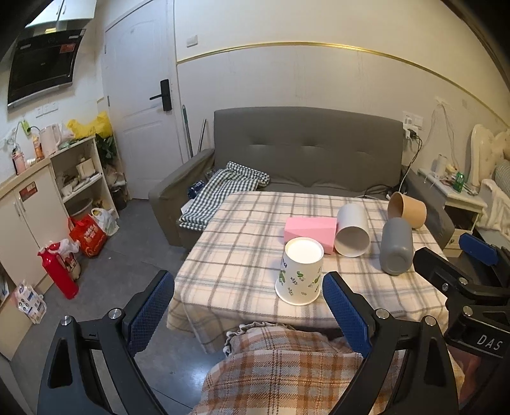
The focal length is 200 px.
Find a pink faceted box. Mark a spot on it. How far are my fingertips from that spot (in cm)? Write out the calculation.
Where the fingertips would meet: at (247, 269), depth ≈ 13.1 cm
Pink faceted box: at (321, 229), depth ≈ 32.6 cm
Ahead = object depth − fingertip depth = 32.6 − 13.1 = 19.5 cm
Right of the fingertips ≈ 12.9 cm
Down from the fingertips ≈ -1.5 cm
Distance = √(ahead² + right² + down²) = √(19.5² + 12.9² + (-1.5)²) = 23.4 cm
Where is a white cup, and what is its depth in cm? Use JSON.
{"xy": [298, 284], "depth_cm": 24.5}
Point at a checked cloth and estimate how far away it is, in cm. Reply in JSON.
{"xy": [236, 177], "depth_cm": 105.5}
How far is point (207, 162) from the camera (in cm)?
116.9
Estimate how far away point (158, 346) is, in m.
0.626
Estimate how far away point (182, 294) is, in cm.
29.1
